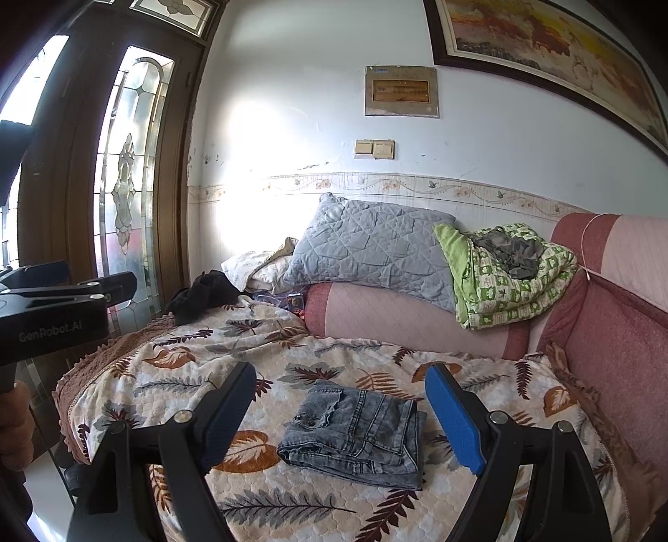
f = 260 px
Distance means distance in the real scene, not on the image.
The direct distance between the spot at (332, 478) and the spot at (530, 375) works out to 26 inches.
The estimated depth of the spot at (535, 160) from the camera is 30 inches.
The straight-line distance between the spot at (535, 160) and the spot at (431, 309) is 33 inches.
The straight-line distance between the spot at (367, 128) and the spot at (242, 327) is 38 inches.
